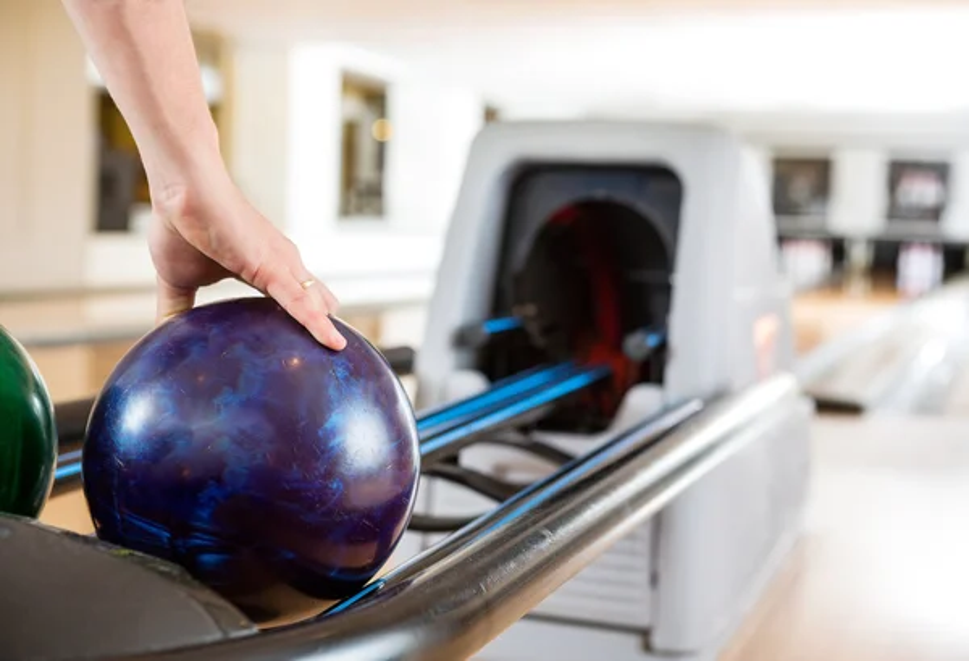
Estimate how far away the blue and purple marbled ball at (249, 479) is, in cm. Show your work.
Edges: (81, 460), (419, 460)
True span ≈ 26.1 cm
Span in pixels = 419 - 81 = 338 px
Focal length ≈ 1270 px
Depth = focal length × true span / span in pixels = 1270 × 26.1 / 338 = 98.1 cm
